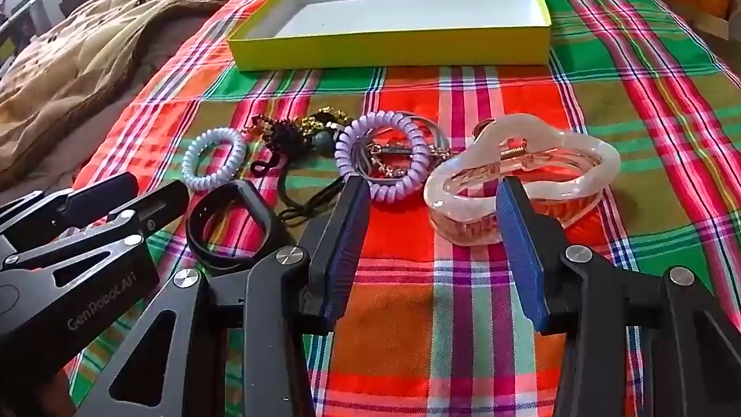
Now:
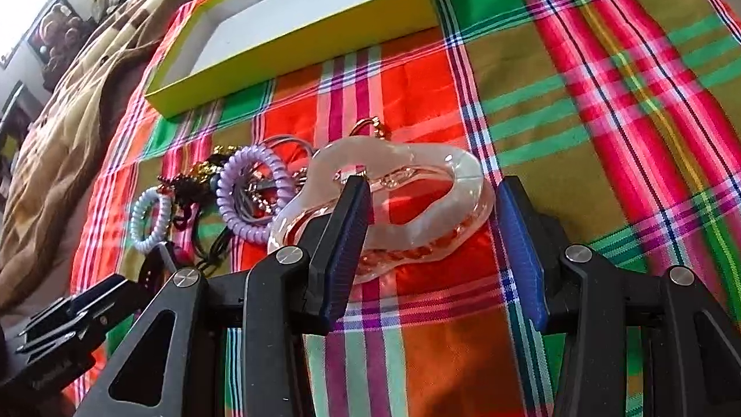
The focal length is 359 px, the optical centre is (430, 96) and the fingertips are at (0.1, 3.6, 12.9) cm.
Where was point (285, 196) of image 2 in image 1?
[423, 162]
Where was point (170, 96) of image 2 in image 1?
[258, 50]
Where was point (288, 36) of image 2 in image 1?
[400, 33]
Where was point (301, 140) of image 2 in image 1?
[429, 121]
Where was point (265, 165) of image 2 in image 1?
[398, 132]
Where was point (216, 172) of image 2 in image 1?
[331, 127]
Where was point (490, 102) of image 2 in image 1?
[594, 128]
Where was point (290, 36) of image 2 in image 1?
[402, 34]
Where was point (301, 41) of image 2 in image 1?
[413, 42]
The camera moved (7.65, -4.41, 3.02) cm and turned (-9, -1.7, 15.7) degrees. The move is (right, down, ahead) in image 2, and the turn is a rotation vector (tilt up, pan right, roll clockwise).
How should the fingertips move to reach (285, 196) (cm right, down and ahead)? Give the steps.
Same point in image 1: (423, 162)
Lens distortion: too large to triangulate
Estimated depth ≈ 15.8 cm
Right of the camera ≈ -7.0 cm
Down from the camera ≈ 4.8 cm
Offset = (right, down, depth) - fingertips = (-7.0, 4.8, 15.8) - (0.1, 3.6, 12.9) = (-7.1, 1.2, 2.9) cm
Would the fingertips close on that exact spot? no
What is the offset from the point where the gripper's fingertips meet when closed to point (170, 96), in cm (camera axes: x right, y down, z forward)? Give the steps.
Same point in image 1: (258, 50)
Lens distortion: too large to triangulate
Estimated depth ≈ 24.9 cm
Right of the camera ≈ -22.3 cm
Down from the camera ≈ 0.0 cm
Offset = (right, down, depth) - fingertips = (-22.3, 0.0, 24.9) - (0.1, 3.6, 12.9) = (-22.4, -3.6, 12.0) cm
Would the fingertips close on that exact spot? no
